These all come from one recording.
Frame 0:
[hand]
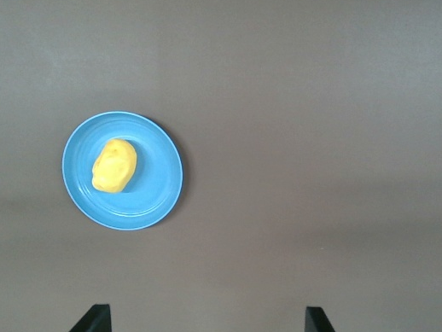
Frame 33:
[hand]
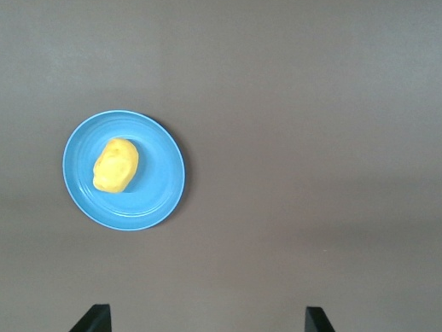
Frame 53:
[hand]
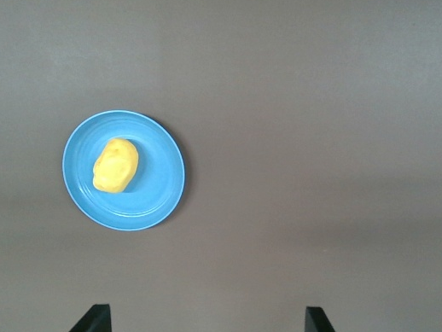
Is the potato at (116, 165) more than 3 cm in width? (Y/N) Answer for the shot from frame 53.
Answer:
Y.
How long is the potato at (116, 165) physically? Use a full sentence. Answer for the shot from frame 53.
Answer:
Lengthwise, the potato at (116, 165) comes in at around 9 cm.
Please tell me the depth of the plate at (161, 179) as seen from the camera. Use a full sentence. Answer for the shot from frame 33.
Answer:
Looking through the camera, the plate at (161, 179) is about 55 cm away.
